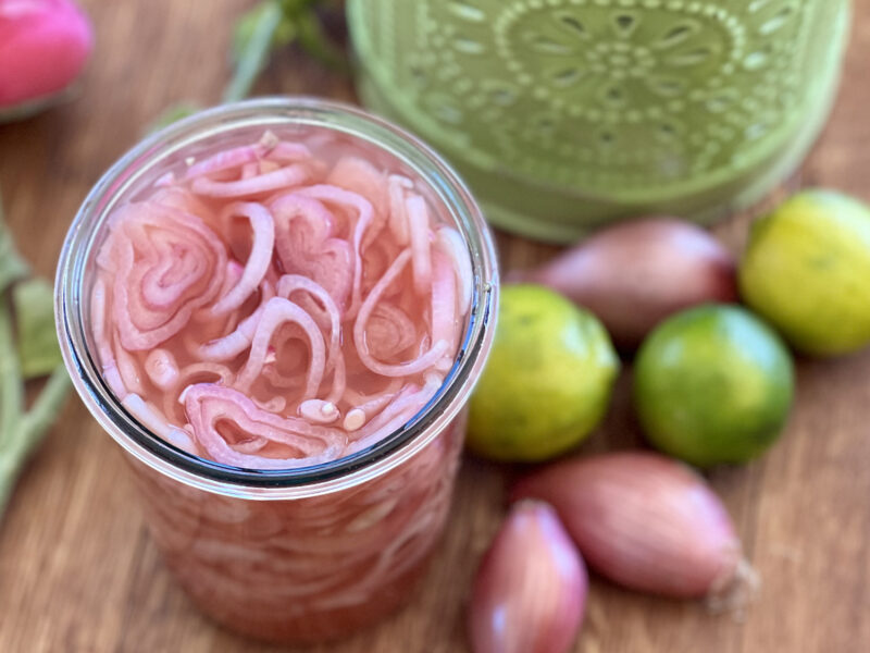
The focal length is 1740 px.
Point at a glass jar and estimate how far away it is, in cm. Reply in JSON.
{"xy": [295, 513], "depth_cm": 42.6}
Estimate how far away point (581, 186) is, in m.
0.541
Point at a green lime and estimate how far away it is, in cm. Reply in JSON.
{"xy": [542, 379], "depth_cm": 49.1}
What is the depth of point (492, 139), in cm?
53.6
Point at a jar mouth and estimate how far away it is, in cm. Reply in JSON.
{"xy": [232, 123], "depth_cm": 45.5}
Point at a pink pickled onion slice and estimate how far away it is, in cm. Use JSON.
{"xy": [256, 426], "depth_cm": 40.5}
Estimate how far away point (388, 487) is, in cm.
43.0
